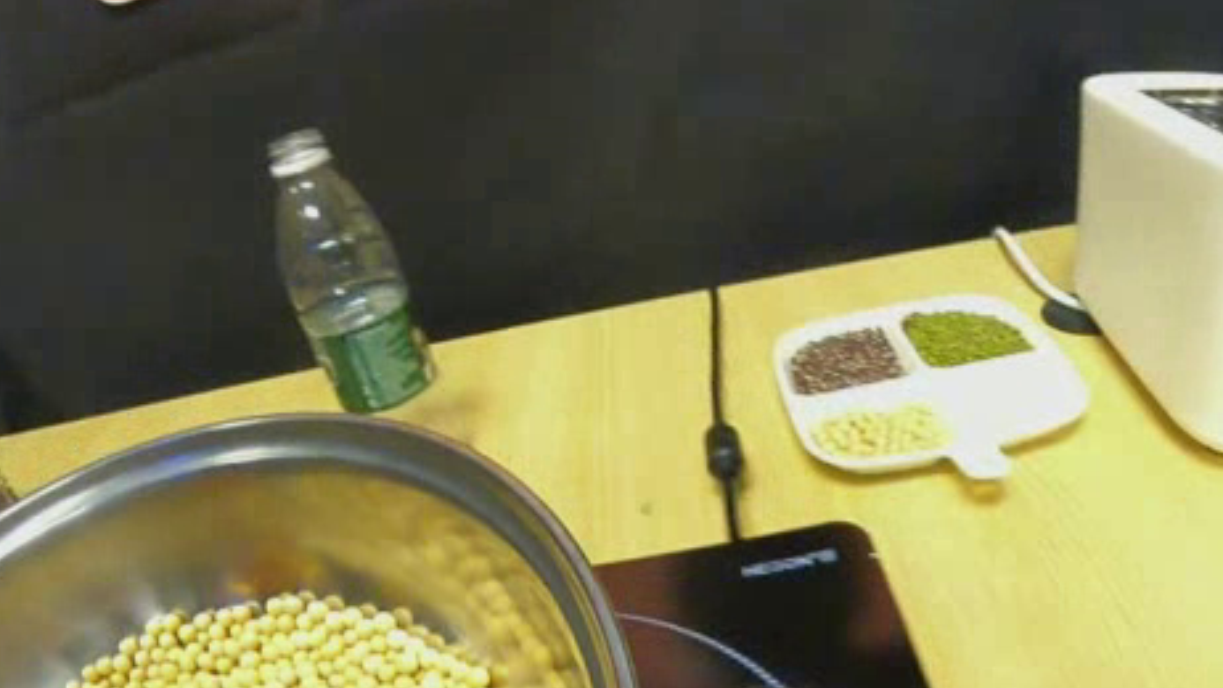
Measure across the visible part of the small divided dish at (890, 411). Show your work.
Real size ≈ 16.1 cm
Opposite edges: (779, 386), (1084, 386)
Apparent size = 1084 − 779 = 305 px
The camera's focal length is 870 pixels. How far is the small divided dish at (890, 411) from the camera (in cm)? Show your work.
Depth = focal length × real size ÷ apparent size = 870 × 16.1 ÷ 305 = 45.9 cm
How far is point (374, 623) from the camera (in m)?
0.23
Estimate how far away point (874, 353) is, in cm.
48.4
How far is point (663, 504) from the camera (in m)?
0.42
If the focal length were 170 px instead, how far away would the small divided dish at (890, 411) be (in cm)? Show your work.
Depth = focal length × real size ÷ apparent size = 170 × 16.1 ÷ 305 = 9.0 cm
